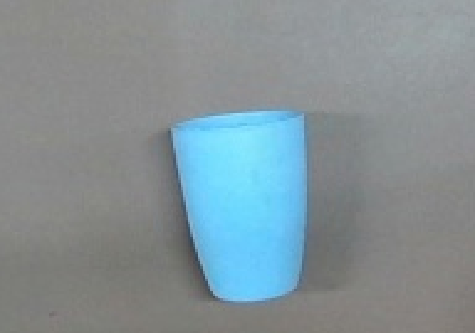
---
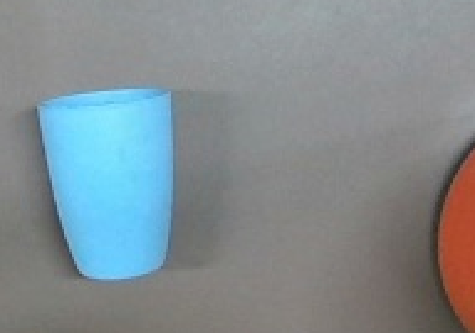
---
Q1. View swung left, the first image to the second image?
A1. No

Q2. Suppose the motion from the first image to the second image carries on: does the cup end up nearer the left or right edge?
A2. Left

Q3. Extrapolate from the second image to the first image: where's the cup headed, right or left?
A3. Right

